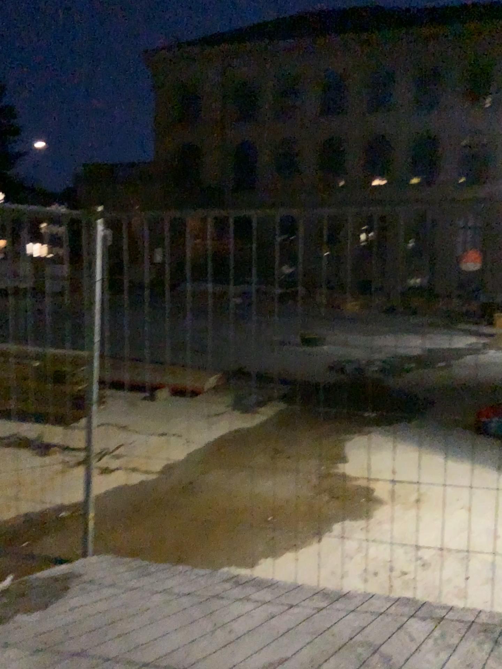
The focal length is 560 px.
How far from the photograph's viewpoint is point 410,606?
90.7 inches

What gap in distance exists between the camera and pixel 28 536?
3.33 meters

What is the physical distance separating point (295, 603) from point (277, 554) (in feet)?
3.20

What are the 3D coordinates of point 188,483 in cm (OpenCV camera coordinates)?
(-49, 124, 440)

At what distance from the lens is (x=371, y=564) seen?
316 cm

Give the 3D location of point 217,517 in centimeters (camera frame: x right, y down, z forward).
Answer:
(-22, 129, 378)

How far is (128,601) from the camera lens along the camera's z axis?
2365 mm

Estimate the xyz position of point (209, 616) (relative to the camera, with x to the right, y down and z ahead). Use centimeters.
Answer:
(-16, 116, 222)

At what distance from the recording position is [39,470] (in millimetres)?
4398

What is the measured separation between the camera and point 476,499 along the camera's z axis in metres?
4.10

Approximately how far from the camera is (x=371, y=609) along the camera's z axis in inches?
90.0

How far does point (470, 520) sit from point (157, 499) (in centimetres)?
222

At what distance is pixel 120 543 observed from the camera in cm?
341

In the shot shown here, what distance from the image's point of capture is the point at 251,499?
13.4 feet
